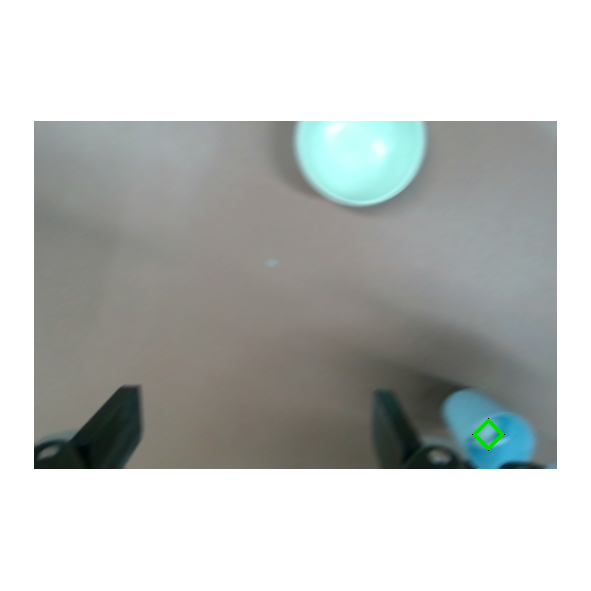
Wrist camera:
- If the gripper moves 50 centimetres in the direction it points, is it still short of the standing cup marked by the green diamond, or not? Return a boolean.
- false
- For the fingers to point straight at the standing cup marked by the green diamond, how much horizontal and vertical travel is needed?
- 24.3 centimetres right; 15.5 centimetres down
